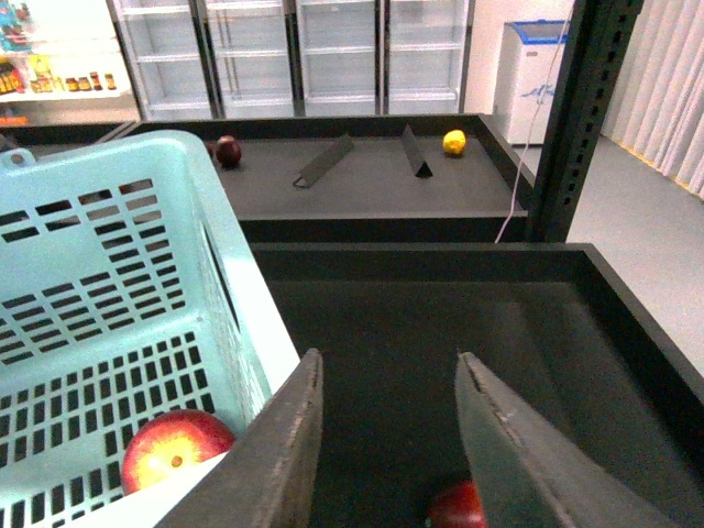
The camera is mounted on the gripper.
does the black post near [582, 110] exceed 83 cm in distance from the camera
No

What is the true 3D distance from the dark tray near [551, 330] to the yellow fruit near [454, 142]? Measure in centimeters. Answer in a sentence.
They're about 78.5 cm apart.

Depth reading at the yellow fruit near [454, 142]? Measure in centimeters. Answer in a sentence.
I'd say 131.6 cm.

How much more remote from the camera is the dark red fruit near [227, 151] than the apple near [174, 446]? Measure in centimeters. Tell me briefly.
98.2 cm farther.

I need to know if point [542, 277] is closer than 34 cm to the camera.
No

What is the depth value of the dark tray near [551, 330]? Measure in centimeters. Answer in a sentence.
It's roughly 69.3 cm from the lens.

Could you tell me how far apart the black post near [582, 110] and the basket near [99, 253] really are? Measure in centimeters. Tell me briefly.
Just about 67.5 cm.

